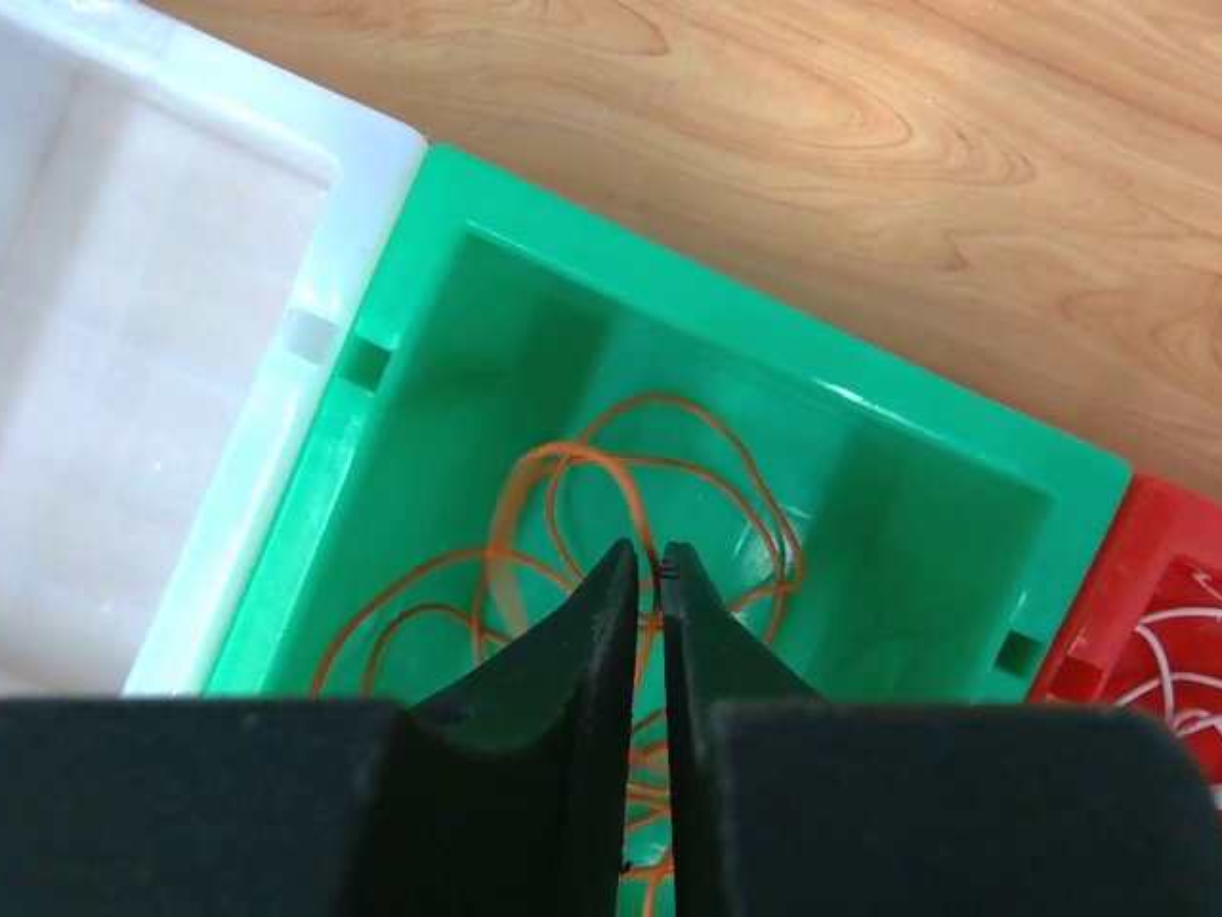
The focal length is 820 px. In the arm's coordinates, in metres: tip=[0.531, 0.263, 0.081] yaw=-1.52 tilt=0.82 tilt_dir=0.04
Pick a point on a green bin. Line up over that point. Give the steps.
Green bin: pixel (745, 329)
Where the gripper would land: (660, 522)
Error right in the image ~ 0.015 m
Error up in the image ~ 0.039 m
Image right, in the arm's axes = (cos(yaw), sin(yaw)) = (cos(-1.52), sin(-1.52)) = (0.051, -0.999)
Image up, in the arm's axes = (-sin(yaw), cos(yaw)) = (0.999, 0.051)
Move = error right * image right + error up * image up = 0.015 * (0.051, -0.999) + 0.039 * (0.999, 0.051) = (0.040, -0.013) m
Target = tip + move = (0.531, 0.263) + (0.040, -0.013) = (0.571, 0.250) m
Distance to move = sqrt(0.040**2 + (-0.013)**2) = 0.042 m
Lined up before moving (within 0.02 m)? 0.042 >= 0.02, so no
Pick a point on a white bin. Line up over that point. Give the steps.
White bin: pixel (296, 363)
Where the gripper would land: (660, 522)
Error right in the image ~ -0.053 m
Error up in the image ~ 0.034 m
Image right, in the arm's axes = (cos(yaw), sin(yaw)) = (cos(-1.52), sin(-1.52)) = (0.051, -0.999)
Image up, in the arm's axes = (-sin(yaw), cos(yaw)) = (0.999, 0.051)
Move = error right * image right + error up * image up = -0.053 * (0.051, -0.999) + 0.034 * (0.999, 0.051) = (0.031, 0.055) m
Target = tip + move = (0.531, 0.263) + (0.031, 0.055) = (0.562, 0.318) m
Distance to move = sqrt(0.031**2 + 0.055**2) = 0.063 m
Lined up before moving (within 0.02 m)? 0.063 >= 0.02, so no
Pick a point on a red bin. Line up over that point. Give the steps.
Red bin: pixel (1184, 554)
Where the gripper would land: (660, 522)
Error right in the image ~ 0.084 m
Error up in the image ~ 0.005 m (as if seen from straight overhead; perspective puts the point's pixel below the landing spot)
Image right, in the arm's axes = (cos(yaw), sin(yaw)) = (cos(-1.52), sin(-1.52)) = (0.051, -0.999)
Image up, in the arm's axes = (-sin(yaw), cos(yaw)) = (0.999, 0.051)
Move = error right * image right + error up * image up = 0.084 * (0.051, -0.999) + 0.005 * (0.999, 0.051) = (0.009, -0.084) m
Target = tip + move = (0.531, 0.263) + (0.009, -0.084) = (0.540, 0.179) m
Distance to move = sqrt(0.009**2 + (-0.084)**2) = 0.084 m
Lined up before moving (within 0.02 m)? 0.084 >= 0.02, so no
